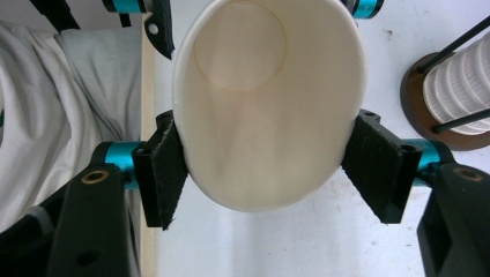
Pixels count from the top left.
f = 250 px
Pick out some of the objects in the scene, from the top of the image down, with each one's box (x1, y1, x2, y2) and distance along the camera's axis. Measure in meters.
- grey cloth: [0, 22, 101, 232], 0.278 m
- grey cloth: [55, 28, 141, 141], 0.350 m
- brown wooden holder: [400, 53, 490, 151], 0.248 m

